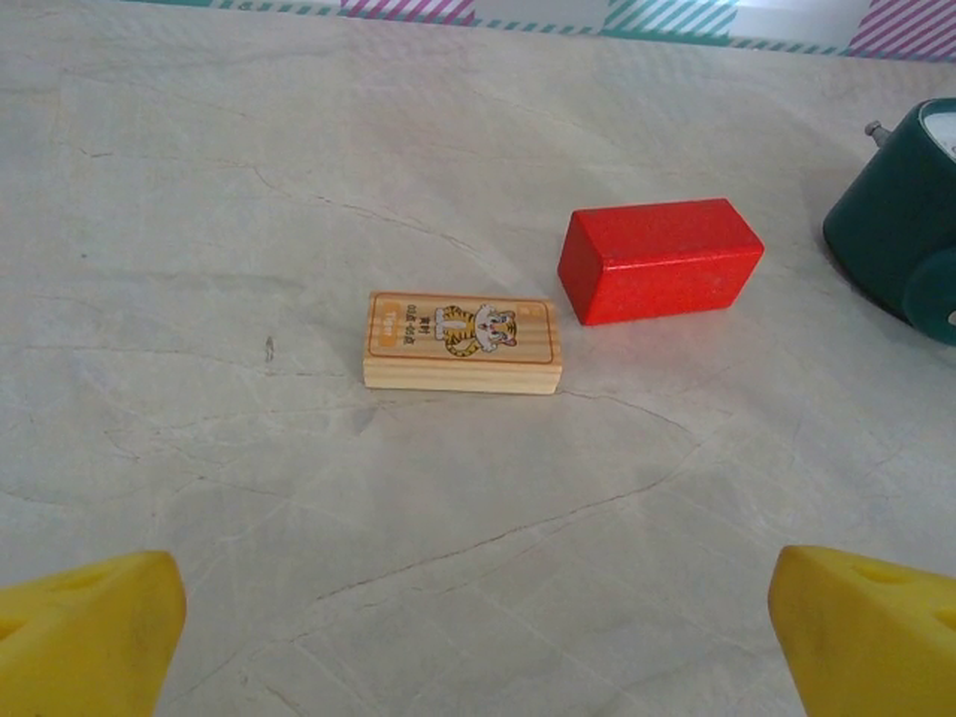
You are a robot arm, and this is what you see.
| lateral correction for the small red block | Right |
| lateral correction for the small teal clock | Right |
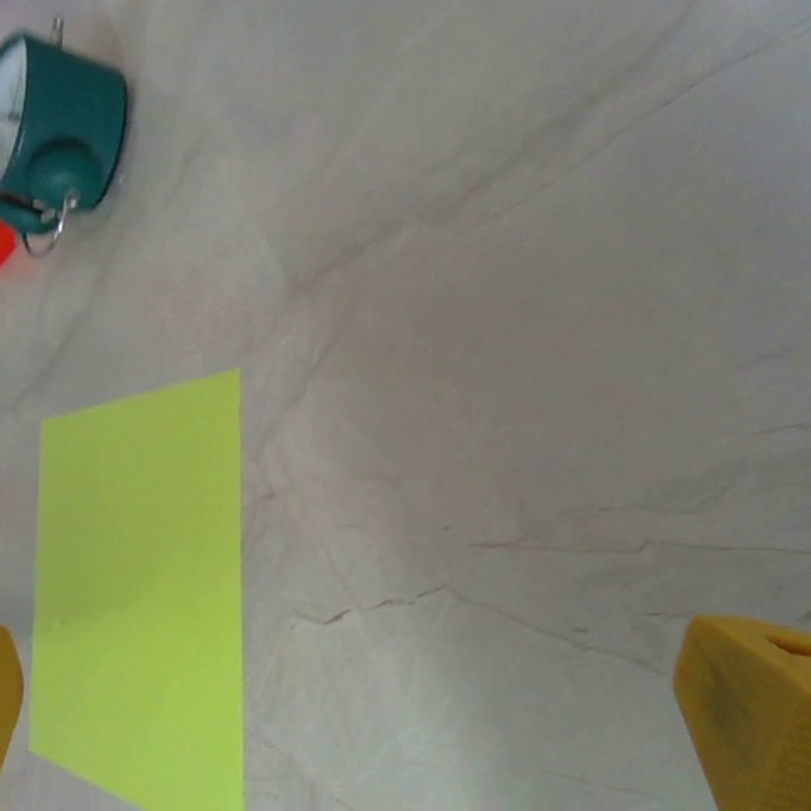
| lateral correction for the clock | Left |
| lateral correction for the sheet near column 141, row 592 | Left |
